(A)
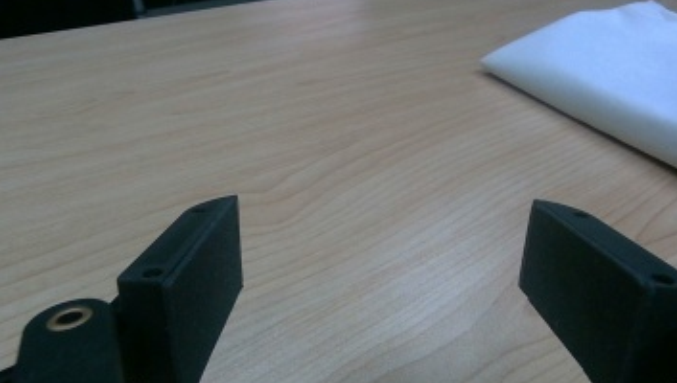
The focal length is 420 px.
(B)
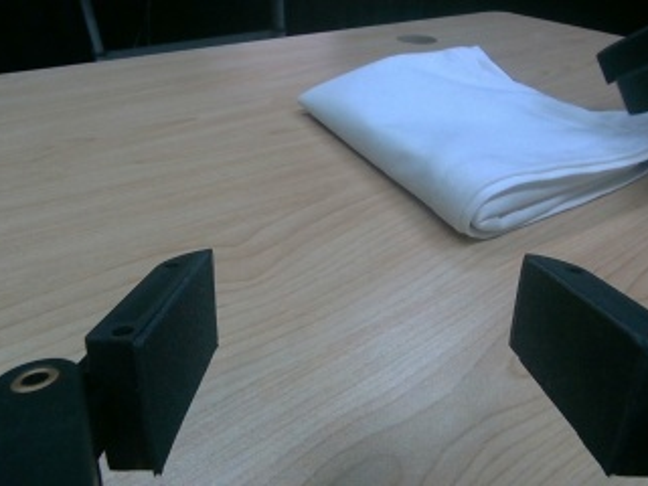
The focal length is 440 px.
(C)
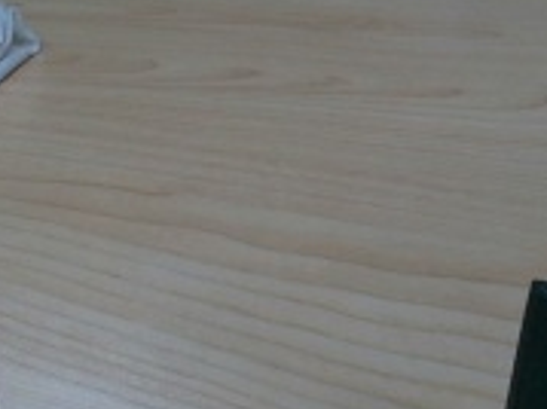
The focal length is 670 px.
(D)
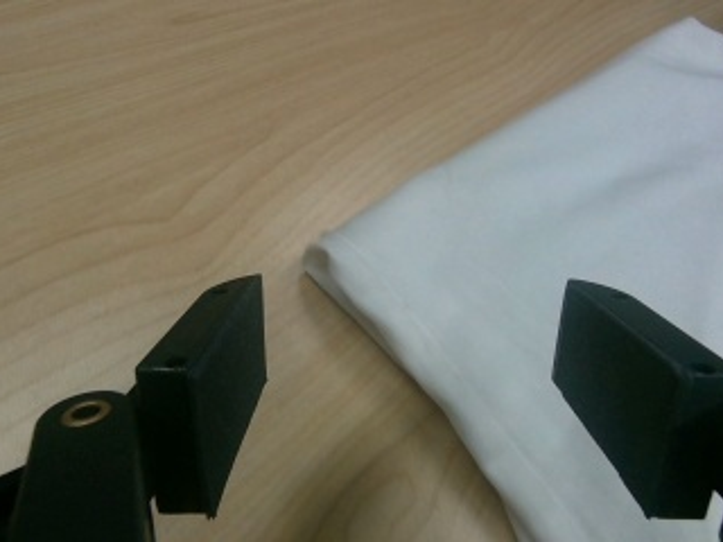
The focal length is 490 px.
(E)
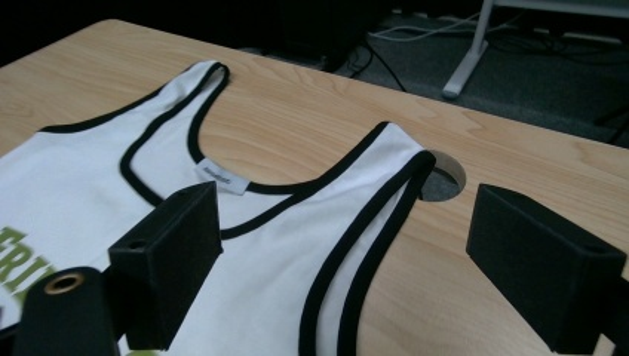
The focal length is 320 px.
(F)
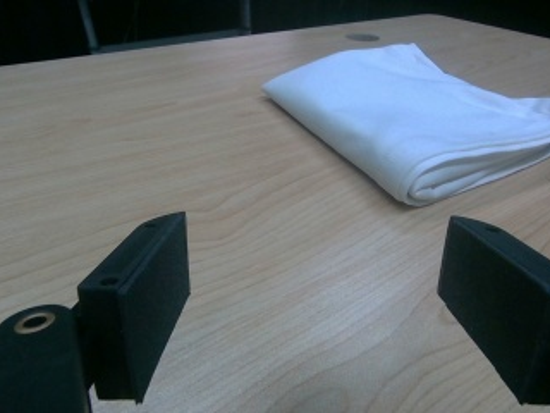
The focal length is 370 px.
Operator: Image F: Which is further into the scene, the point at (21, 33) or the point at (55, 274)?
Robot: The point at (21, 33)
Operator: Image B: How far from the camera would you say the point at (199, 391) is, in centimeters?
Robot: 14.5 centimetres
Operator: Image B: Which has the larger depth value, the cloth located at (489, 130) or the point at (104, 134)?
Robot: The point at (104, 134)
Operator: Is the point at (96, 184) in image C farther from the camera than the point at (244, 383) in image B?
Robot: Yes
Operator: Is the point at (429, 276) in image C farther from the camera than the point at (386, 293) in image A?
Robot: Yes
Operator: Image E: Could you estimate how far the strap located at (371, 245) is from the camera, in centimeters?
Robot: 19.7 centimetres
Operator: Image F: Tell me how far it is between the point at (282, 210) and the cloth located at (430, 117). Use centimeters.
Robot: 12.5 centimetres
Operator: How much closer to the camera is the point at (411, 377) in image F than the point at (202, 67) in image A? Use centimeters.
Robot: 20.7 centimetres
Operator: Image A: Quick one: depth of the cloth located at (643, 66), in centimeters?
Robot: 25.6 centimetres
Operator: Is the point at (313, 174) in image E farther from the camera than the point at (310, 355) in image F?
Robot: Yes
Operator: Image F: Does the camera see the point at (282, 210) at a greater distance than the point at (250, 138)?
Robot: No
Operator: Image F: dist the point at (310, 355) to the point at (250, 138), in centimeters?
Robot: 17.9 centimetres
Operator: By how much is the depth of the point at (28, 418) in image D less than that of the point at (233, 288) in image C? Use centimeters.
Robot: 6.2 centimetres
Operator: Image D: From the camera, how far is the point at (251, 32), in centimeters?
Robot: 25.0 centimetres
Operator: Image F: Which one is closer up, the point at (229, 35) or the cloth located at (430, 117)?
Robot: The cloth located at (430, 117)
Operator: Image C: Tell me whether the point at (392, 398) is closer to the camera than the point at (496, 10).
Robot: Yes
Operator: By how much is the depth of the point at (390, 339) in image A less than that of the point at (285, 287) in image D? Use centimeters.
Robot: 2.5 centimetres
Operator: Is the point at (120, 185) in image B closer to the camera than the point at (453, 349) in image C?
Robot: No
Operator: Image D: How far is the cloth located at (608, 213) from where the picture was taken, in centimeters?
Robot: 19.4 centimetres
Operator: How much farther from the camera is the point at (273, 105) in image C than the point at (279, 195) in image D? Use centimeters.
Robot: 8.7 centimetres
